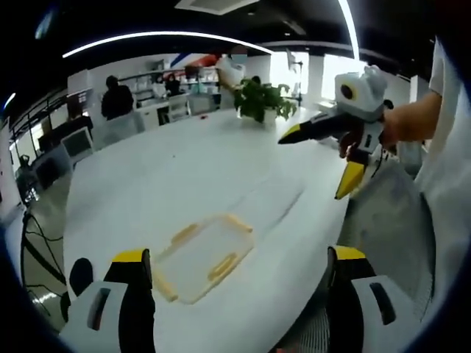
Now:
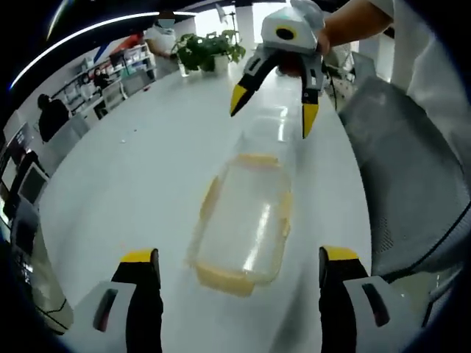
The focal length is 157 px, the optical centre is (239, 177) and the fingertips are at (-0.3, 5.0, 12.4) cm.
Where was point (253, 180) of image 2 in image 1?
[222, 237]
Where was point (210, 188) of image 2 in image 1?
[185, 229]
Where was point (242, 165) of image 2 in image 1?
[223, 223]
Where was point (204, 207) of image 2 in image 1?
[175, 238]
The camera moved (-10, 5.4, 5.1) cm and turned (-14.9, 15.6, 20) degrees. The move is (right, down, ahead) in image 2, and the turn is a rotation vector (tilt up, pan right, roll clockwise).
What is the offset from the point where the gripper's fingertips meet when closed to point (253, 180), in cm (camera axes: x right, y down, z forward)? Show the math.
Same point in image 1: (222, 237)
Lens distortion: small
Corrected for the turn = (222, 237) rotated by (14.9, -15.6, -20) degrees = (195, 205)
Parallax in x = 195 − 253 = -58 px
Pixels from centre = 195 − 239 = -44 px
Depth = (focal length × move right − pixels from centre × move ahead) / parallax = (157 × (-10) − (-44) × 5.1) / (-58) = (-1570 − (-224.4)) / (-58) = -1345.6 / (-58) = 23.2 cm
Right of the camera = (x − centre x) × depth / focal length = (253 − 239) × 23.2 / 157 = 2.1 cm
Down from the camera = (y − centre y) × depth / focal length = (180 − 177) × 23.2 / 157 = 0.4 cm
Offset = (right, down, depth) − fingertips = (2.1, 0.4, 23.2) − (-0.3, 5.0, 12.4) = (2.4, -4.6, 10.8) cm
Would the fingertips close on that exact spot? no
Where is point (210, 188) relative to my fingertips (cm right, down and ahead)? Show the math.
Same point in image 1: (185, 229)
Lens distortion: small
Corrected for the turn = (185, 229) rotated by (14.9, -15.6, -20) degrees = (154, 214)
Parallax in x = 154 − 210 = -56 px
Pixels from centre = 154 − 239 = -85 px
Depth = (focal length × move right − pixels from centre × move ahead) / parallax = (157 × (-10) − (-85) × 5.1) / (-56) = (-1570 − (-433.5)) / (-56) = -1136.5 / (-56) = 20.3 cm
Right of the camera = (x − centre x) × depth / focal length = (210 − 239) × 20.3 / 157 = -3.7 cm
Down from the camera = (y − centre y) × depth / focal length = (188 − 177) × 20.3 / 157 = 1.4 cm
Offset = (right, down, depth) − fingertips = (-3.7, 1.4, 20.3) − (-0.3, 5.0, 12.4) = (-3.4, -3.6, 7.9) cm
Would the fingertips close on that exact spot? no
